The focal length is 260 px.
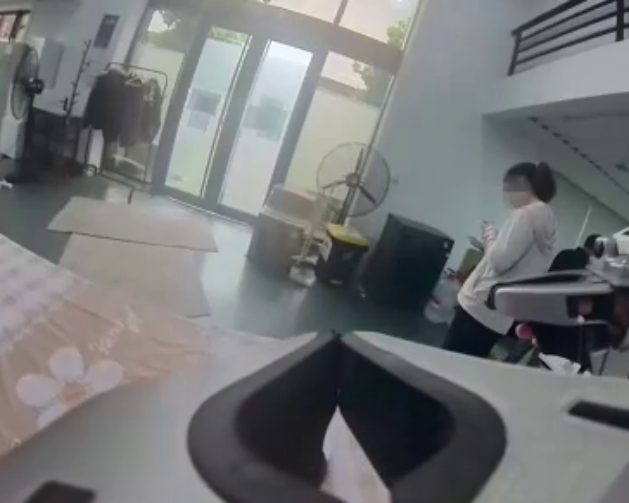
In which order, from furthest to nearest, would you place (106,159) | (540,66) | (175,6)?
(106,159), (175,6), (540,66)

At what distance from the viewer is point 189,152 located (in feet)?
10.137

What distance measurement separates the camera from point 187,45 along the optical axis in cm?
254.1

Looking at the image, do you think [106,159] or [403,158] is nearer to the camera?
[403,158]

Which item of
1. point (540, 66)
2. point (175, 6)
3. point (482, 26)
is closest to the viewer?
point (540, 66)

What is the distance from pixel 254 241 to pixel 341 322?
3.835 feet

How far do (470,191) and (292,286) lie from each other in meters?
2.399

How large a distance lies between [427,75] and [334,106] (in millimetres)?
1200

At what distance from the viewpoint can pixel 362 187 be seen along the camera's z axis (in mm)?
2601

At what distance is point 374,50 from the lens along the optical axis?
2.530m

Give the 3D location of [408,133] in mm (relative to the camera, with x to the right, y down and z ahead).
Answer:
(1082, -1333, 2639)

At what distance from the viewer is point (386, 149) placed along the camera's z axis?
2704mm

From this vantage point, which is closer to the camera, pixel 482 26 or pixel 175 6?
pixel 482 26

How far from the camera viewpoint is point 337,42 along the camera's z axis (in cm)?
251.9

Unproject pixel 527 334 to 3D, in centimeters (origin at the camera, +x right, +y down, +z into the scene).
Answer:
(19.4, 8.5, 19.7)

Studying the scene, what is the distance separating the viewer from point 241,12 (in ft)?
7.836

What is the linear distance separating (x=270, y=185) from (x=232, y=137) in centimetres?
79.2

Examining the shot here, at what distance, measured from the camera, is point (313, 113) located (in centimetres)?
286.3

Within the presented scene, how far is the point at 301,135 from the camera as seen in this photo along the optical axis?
2964mm

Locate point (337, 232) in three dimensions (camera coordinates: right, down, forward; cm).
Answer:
(22.4, -18.2, 249.2)

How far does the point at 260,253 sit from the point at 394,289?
4.529 ft

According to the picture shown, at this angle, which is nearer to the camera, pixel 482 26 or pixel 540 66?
pixel 540 66

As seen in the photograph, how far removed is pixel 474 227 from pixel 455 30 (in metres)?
2.526
